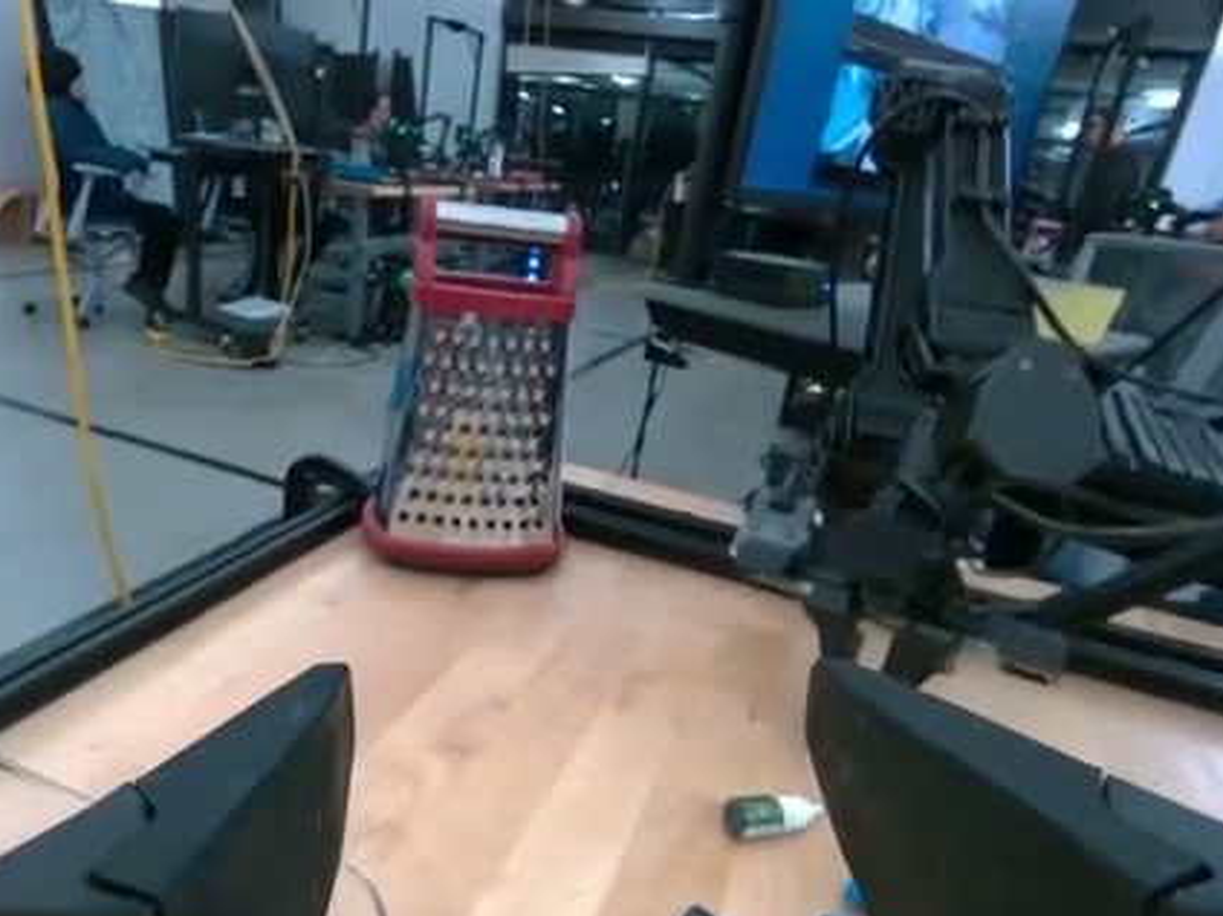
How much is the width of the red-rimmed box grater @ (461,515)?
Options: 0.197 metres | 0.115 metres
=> 0.115 metres
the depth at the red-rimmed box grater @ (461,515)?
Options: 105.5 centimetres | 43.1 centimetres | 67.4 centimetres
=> 67.4 centimetres
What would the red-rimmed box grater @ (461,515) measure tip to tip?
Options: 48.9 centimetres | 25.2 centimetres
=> 25.2 centimetres
